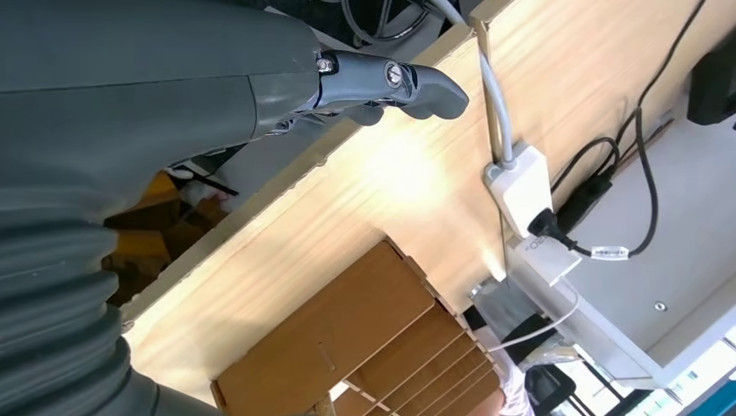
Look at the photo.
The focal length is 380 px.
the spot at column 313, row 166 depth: 8.7 inches
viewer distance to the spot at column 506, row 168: 13.5 inches
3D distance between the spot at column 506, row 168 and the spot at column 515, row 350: 14.5 inches
